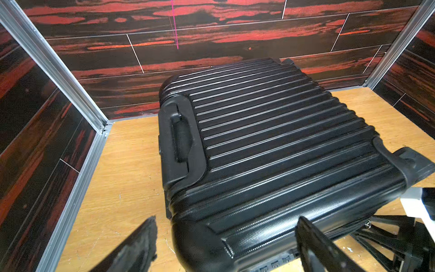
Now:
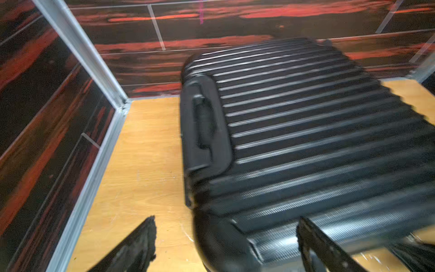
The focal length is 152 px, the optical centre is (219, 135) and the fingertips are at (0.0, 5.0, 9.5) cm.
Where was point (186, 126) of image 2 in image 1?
[165, 143]
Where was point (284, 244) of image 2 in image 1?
[253, 238]
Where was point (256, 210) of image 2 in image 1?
[228, 211]
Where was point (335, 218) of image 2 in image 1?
[295, 211]
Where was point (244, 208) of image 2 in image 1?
[218, 211]
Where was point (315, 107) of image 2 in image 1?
[278, 118]
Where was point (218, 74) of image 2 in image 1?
[193, 93]
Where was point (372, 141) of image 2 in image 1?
[323, 142]
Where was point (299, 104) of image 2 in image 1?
[264, 116]
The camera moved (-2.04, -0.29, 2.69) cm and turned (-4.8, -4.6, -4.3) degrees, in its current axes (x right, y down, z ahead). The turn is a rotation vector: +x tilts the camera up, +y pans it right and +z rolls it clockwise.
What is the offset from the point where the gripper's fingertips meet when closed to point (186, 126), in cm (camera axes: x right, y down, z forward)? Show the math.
In image 1: (165, 143)
Lens distortion: small
Corrected for the turn = (165, 143) rotated by (4.8, 4.6, 4.3) degrees = (178, 127)
Disparity in x = 178 - 186 = -8 px, too small to triangulate
Estimated depth: about 24.9 cm
Right of the camera = (x - centre x) * depth / focal length = (186 - 219) * 24.9 / 152 = -5.4 cm
Down from the camera = (y - centre y) * depth / focal length = (126 - 135) * 24.9 / 152 = -1.5 cm
Offset = (right, down, depth) - fingertips = (-5.4, -1.5, 24.9) - (0.0, 5.0, 9.5) = (-5.4, -6.5, 15.4) cm
Between the fingers? no
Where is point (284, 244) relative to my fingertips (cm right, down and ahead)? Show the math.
In image 1: (253, 238)
Lens distortion: small
Corrected for the turn = (253, 238) rotated by (4.8, 4.6, 4.3) degrees = (257, 225)
Disparity in x = 257 - 284 = -27 px
Pixels from centre = 257 - 219 = 38 px
Depth = (focal length * move right - pixels from centre * move ahead) / disparity = (152 * (-2.04) - 38 * 2.69) / (-27) = (-310.08 - 102.22) / (-27) = -412.3 / (-27) = 15.3 cm
Right of the camera: about 6.5 cm
Down from the camera: about 10.2 cm
Offset = (right, down, depth) - fingertips = (6.5, 10.2, 15.3) - (0.0, 5.0, 9.5) = (6.5, 5.2, 5.8) cm
Between the fingers? no
